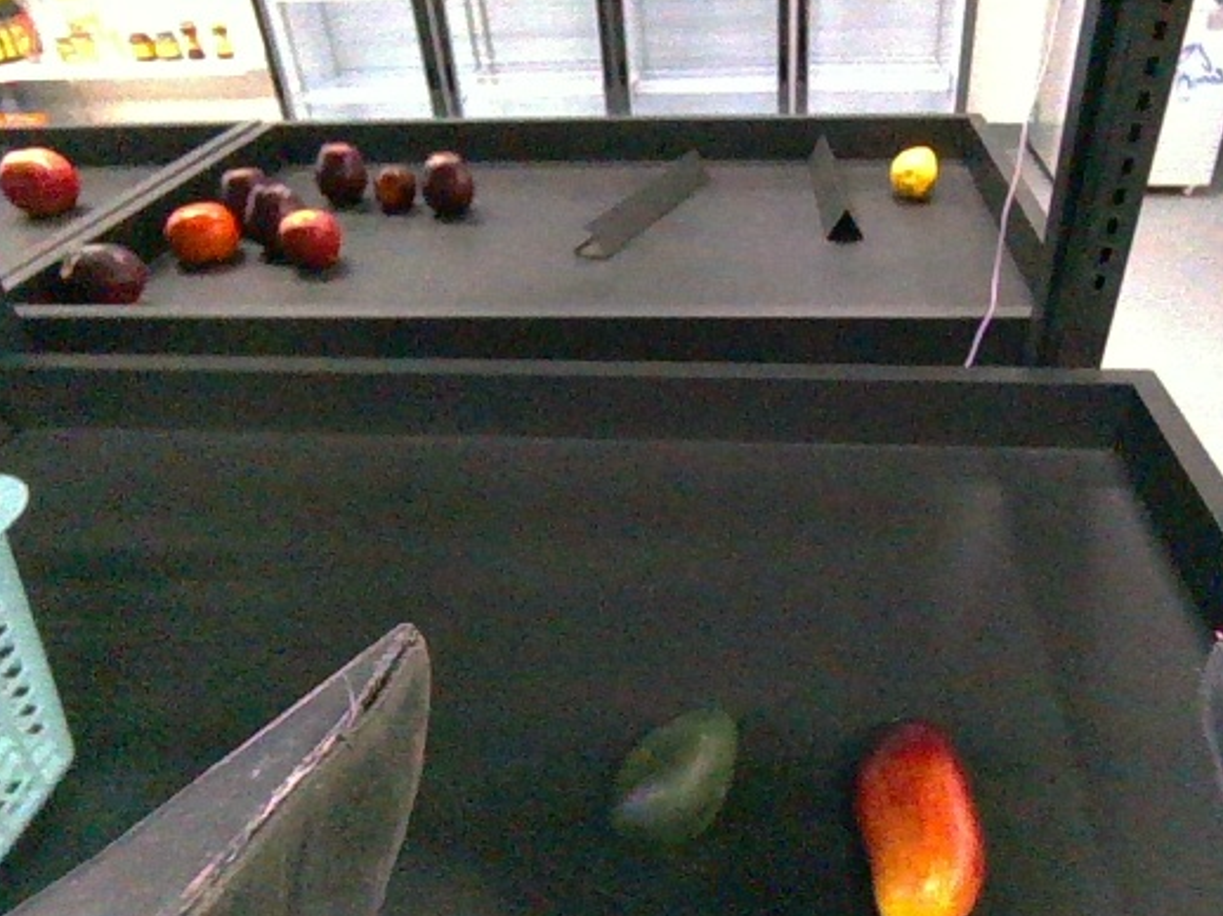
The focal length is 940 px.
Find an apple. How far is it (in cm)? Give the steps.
Location: (36, 178)
Opposite edges: (38, 147), (38, 218)
Size in pixels = 218 - 147 = 71 px
True size: about 10.5 cm
Depth = focal length * true size / size in pixels = 940 * 10.5 / 71 = 139.0 cm
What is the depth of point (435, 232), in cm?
131.9
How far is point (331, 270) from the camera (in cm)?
121.8
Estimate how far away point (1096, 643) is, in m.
0.66
